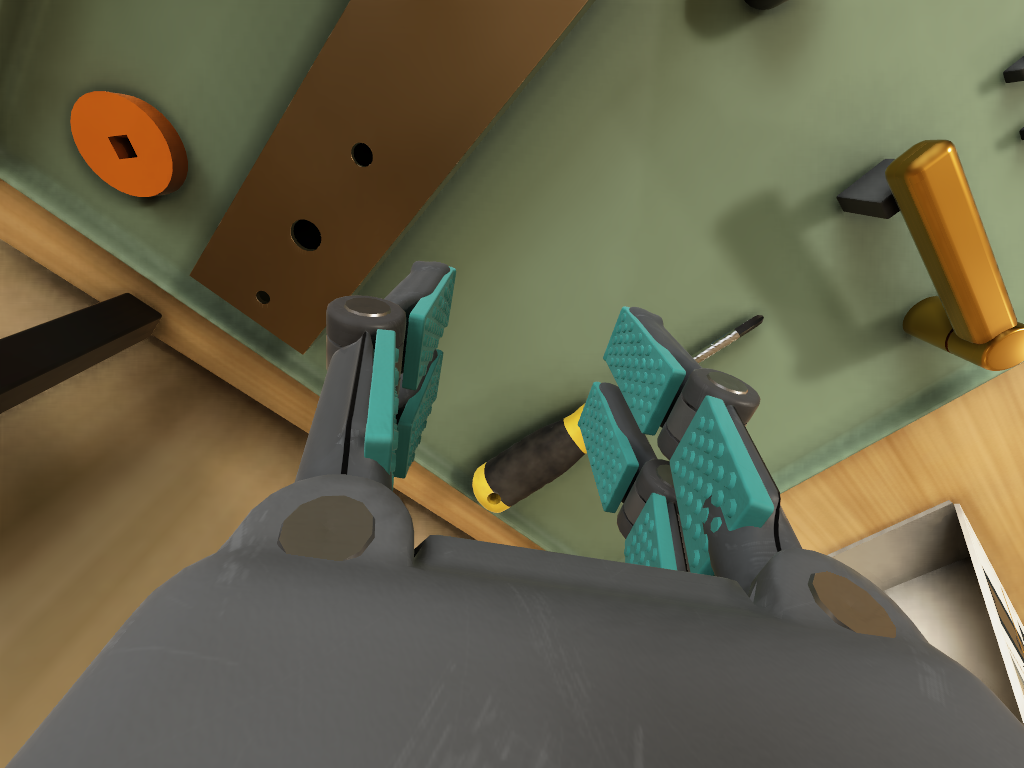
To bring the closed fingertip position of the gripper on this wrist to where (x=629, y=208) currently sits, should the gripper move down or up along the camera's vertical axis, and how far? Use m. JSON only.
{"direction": "up", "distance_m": 0.085}

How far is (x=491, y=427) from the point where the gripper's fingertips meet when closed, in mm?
142

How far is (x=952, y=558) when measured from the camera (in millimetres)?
343

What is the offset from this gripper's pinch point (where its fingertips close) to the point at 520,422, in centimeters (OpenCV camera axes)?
(0.2, 2.8, 13.5)

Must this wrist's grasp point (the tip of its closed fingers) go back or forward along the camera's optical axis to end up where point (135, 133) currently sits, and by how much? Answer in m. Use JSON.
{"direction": "forward", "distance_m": 0.043}

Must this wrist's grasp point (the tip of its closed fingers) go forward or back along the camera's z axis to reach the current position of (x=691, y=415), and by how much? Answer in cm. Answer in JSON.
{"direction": "back", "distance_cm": 3.7}

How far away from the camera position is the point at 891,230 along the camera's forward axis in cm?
20.6

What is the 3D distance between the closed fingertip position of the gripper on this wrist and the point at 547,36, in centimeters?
12.2

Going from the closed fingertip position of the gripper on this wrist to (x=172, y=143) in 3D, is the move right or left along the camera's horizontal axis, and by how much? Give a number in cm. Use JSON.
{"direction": "left", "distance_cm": 15.6}

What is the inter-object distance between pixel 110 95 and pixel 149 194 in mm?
37

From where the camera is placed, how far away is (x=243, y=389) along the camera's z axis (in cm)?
25.4

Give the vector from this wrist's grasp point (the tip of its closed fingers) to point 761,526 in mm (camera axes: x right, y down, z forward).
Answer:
(33, 24, -70)

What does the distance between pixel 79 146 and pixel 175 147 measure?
3.9 cm

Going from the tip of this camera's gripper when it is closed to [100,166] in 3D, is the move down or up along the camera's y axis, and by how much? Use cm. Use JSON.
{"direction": "up", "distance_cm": 9.5}

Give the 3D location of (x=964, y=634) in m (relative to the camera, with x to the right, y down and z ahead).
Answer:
(0.361, 0.200, 0.317)

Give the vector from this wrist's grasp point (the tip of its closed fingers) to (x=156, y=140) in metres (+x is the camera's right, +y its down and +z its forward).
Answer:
(-0.160, -0.104, 0.045)

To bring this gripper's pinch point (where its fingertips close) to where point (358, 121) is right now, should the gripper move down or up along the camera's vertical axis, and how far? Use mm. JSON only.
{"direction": "up", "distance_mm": 98}

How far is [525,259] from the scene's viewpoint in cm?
21.1

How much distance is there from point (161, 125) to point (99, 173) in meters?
0.04

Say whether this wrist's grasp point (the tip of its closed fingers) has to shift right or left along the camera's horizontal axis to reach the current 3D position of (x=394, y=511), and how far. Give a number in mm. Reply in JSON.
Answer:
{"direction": "left", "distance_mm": 16}
